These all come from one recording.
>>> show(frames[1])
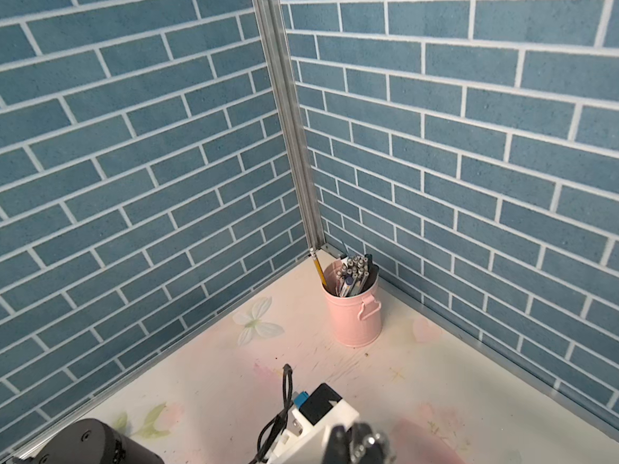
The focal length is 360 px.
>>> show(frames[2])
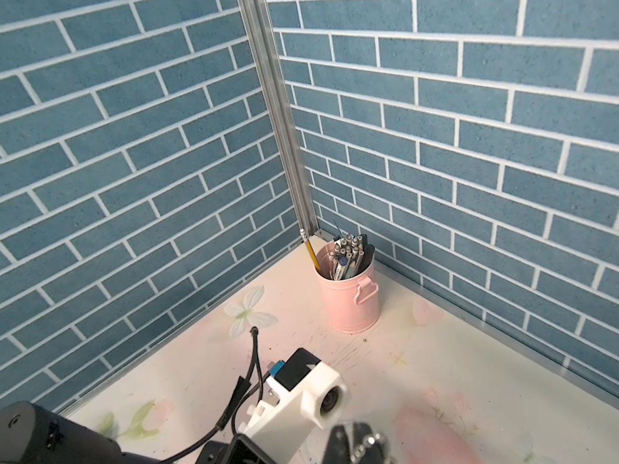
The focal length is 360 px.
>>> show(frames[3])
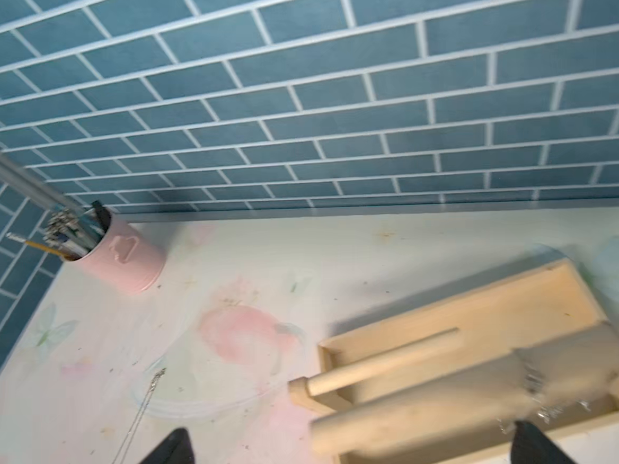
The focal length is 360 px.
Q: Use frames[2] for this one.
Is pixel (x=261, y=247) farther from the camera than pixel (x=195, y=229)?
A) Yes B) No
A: A
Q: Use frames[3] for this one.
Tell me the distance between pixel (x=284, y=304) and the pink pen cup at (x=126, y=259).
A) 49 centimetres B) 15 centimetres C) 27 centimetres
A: C
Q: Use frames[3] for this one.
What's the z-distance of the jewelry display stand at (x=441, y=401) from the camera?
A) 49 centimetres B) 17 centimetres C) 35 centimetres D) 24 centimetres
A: B
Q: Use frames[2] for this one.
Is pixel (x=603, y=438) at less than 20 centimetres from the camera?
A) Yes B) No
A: B
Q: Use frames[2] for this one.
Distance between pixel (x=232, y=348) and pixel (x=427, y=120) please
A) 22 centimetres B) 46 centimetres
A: B
